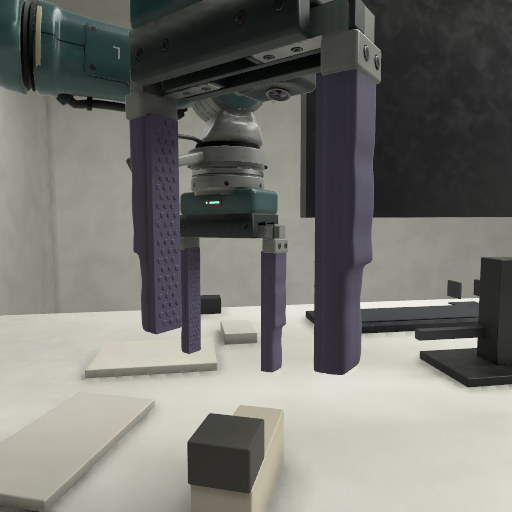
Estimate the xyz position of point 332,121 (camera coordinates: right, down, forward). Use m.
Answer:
(0.024, -0.043, 0.132)

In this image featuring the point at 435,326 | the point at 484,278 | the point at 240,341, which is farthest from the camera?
the point at 435,326

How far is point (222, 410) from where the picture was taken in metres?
0.577

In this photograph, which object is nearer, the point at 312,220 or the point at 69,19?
the point at 69,19

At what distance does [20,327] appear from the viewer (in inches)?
40.50

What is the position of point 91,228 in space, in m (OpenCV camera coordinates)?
(-1.797, -0.300, 4.556)

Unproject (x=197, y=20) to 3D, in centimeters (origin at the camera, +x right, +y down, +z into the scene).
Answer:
(-2.1, -8.4, 15.0)

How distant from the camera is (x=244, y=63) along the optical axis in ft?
0.525

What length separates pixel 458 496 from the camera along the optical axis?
39.6 cm

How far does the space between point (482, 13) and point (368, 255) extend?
702mm

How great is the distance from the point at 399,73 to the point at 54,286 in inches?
182.61

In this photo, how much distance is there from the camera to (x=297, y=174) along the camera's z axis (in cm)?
486.4

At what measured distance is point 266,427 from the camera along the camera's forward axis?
1.339 feet

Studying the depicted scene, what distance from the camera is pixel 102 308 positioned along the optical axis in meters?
4.646

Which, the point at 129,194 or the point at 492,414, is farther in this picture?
the point at 129,194

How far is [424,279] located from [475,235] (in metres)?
0.872

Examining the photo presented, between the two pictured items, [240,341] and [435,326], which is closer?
[240,341]

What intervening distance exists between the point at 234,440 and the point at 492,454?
328 millimetres

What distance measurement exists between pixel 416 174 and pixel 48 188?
14.842ft

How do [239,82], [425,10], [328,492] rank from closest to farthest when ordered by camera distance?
[239,82], [328,492], [425,10]

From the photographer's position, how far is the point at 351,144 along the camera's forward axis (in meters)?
0.130

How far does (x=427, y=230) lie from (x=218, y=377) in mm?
5018

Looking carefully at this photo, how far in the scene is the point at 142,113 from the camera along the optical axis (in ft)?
0.604
